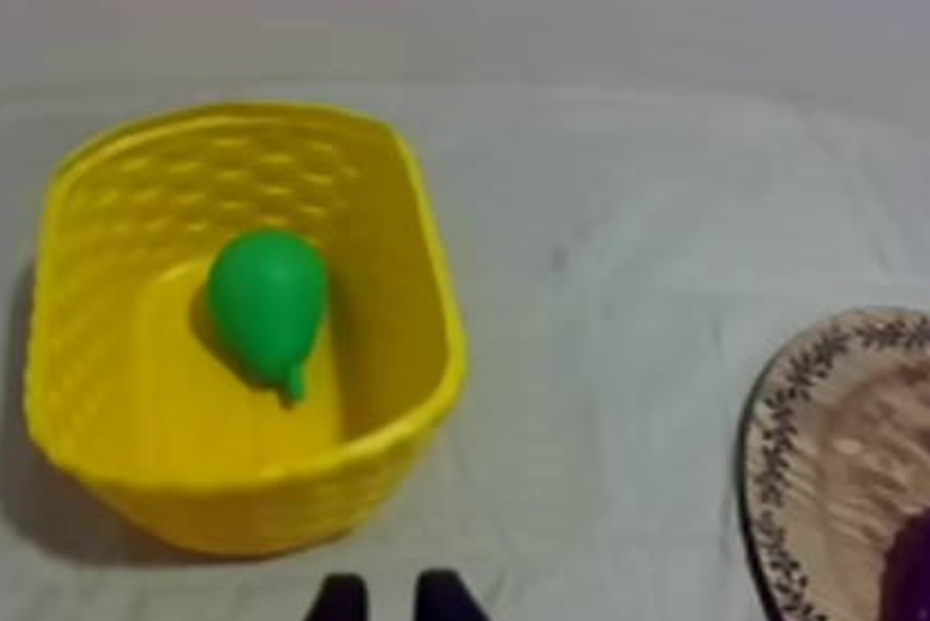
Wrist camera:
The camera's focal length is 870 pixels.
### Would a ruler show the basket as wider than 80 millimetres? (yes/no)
yes

